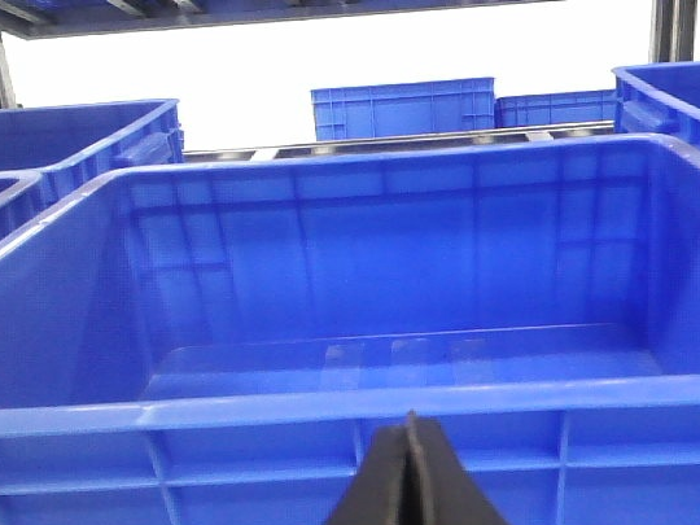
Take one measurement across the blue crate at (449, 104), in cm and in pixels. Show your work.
Real size ≈ 40.4 cm
Opposite edges: (314, 115), (492, 103)
Size in pixels = sqrt((492 - 314)^2 + (115 - 103)^2) = 178 px
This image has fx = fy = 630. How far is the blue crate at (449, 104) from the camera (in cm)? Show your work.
Distance from the camera = focal length * real size / size in pixels = 630 * 40.4 / 178 = 143.0 cm
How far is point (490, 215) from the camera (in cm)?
49.3
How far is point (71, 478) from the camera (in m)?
0.218
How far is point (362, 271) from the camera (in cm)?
51.4
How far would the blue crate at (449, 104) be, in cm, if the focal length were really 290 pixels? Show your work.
Distance from the camera = focal length * real size / size in pixels = 290 * 40.4 / 178 = 65.8 cm
